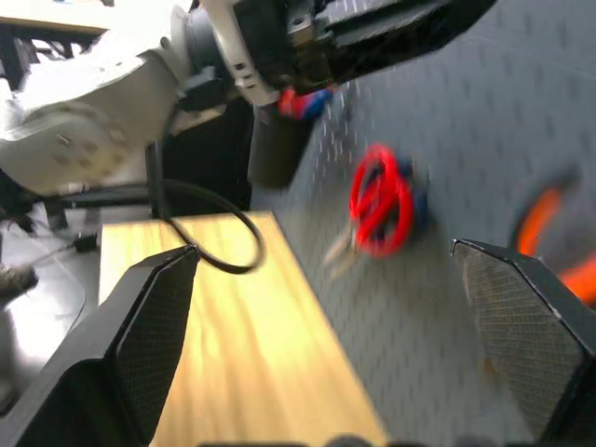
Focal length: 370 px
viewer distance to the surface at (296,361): 432 millimetres
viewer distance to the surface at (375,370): 394 millimetres
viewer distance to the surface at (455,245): 108 millimetres
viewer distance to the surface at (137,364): 68 millimetres
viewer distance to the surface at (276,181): 429 millimetres
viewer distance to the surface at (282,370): 421 millimetres
